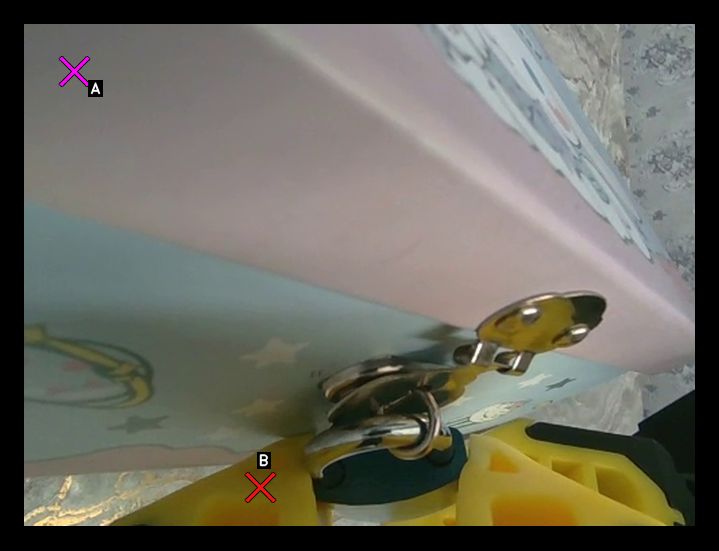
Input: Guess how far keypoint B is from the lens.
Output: 0.074 m
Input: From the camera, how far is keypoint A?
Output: 0.028 m
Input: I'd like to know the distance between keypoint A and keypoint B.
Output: 0.061 m
